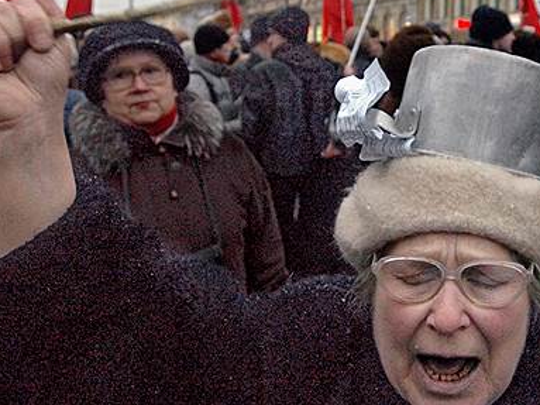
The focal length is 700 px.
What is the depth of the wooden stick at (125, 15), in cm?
89.4
